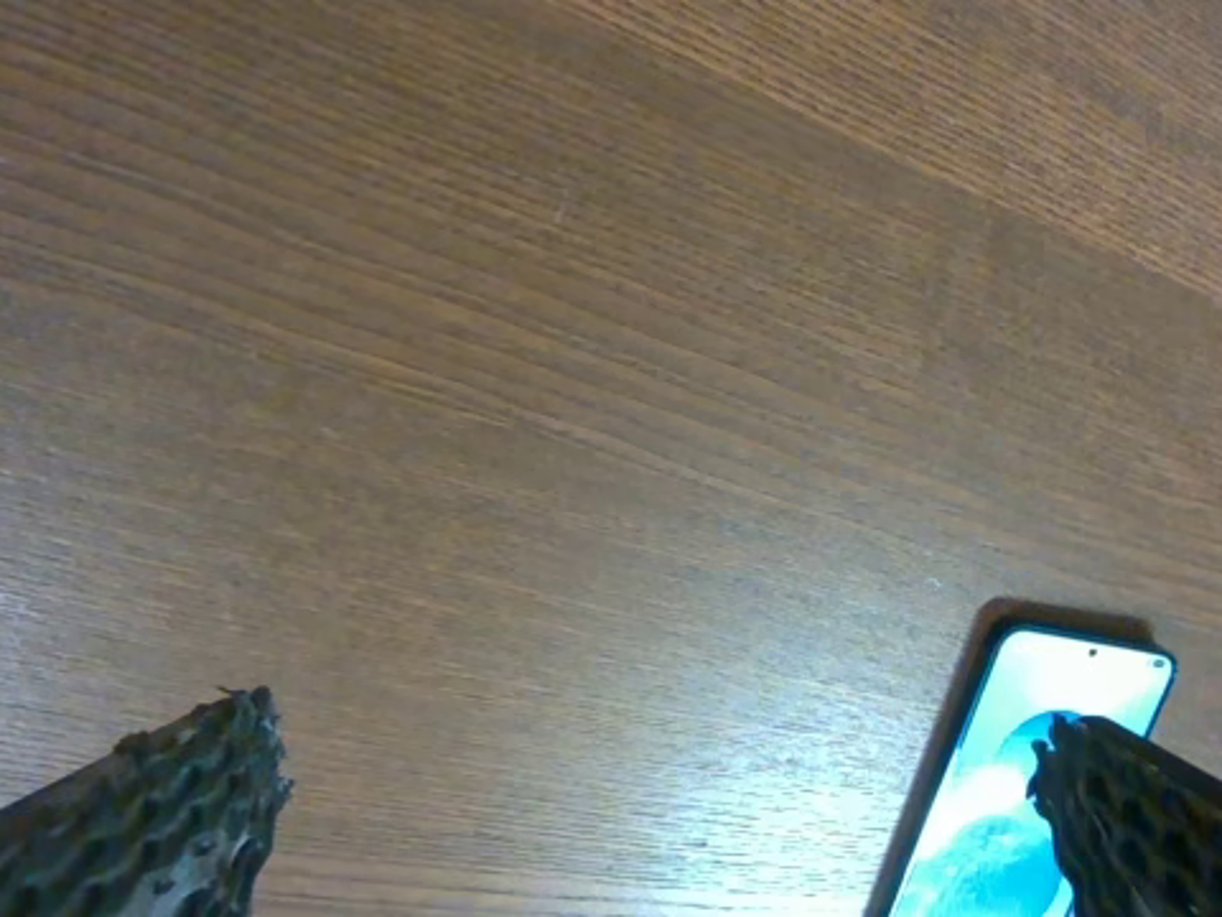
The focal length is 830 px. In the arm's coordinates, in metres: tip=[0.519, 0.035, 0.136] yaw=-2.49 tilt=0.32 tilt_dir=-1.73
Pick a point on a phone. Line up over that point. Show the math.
Phone: pixel (978, 867)
Spot straight below the gripper: (556, 460)
Error right in the picture ≈ 0.149 m
Error up in the picture ≈ -0.159 m
Picture right, in the arm's axes = (cos(yaw), sin(yaw)) = (cos(-2.49), sin(-2.49)) = (-0.795, -0.606)
Picture up, in the arm's axes = (-sin(yaw), cos(yaw)) = (0.606, -0.795)
Move = error right · picture right + error up · picture up = 0.149 · (-0.795, -0.606) + (-0.159) · (0.606, -0.795) = (-0.215, 0.036) m
Target = tip + move = (0.519, 0.035) + (-0.215, 0.036) = (0.304, 0.071) m
Length of the move = √((-0.215)² + 0.036²) = 0.218 m
Already lined up (within 0.02 m)? 0.218 ≥ 0.02, so no
